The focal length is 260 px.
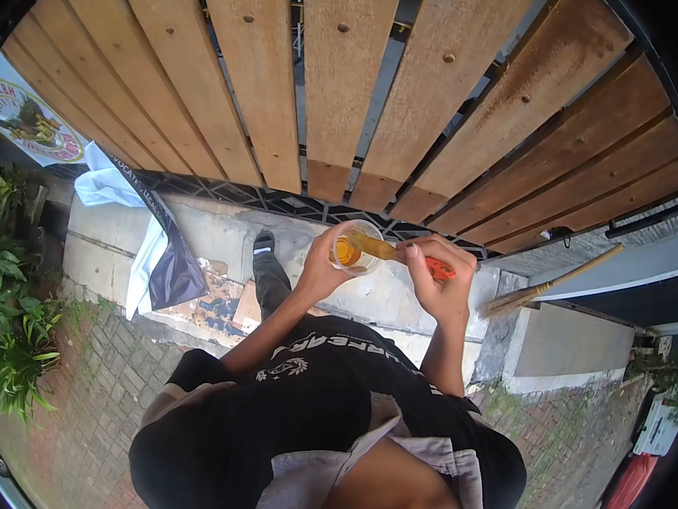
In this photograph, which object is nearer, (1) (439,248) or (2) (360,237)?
(1) (439,248)

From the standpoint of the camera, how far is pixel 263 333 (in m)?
0.378

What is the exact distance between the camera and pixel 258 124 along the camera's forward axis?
0.596m

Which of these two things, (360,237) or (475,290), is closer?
(360,237)

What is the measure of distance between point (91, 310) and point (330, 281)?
2.093 metres

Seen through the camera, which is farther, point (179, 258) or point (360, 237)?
point (179, 258)

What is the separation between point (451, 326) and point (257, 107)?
0.597 metres

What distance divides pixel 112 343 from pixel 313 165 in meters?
1.871

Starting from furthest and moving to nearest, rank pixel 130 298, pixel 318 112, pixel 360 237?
pixel 130 298
pixel 318 112
pixel 360 237

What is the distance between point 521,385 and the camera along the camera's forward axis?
1509 mm

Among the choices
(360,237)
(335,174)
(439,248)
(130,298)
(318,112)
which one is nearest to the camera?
(439,248)

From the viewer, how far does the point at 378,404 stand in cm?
20.4

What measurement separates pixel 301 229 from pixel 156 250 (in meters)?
0.911

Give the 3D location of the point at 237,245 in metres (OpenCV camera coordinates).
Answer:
(-0.557, -0.053, 1.365)

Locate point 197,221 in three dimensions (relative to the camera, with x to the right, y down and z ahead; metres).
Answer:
(-0.829, -0.200, 1.361)

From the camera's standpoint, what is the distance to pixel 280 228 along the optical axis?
4.559 ft

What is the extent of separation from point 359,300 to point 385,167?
0.881 m

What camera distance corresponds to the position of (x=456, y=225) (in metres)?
0.984

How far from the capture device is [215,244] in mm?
1368

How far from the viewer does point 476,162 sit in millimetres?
554

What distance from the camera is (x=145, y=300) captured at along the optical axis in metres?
1.294

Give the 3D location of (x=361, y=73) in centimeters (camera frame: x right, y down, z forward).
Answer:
(4.7, -32.7, 38.7)

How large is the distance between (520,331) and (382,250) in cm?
186.4
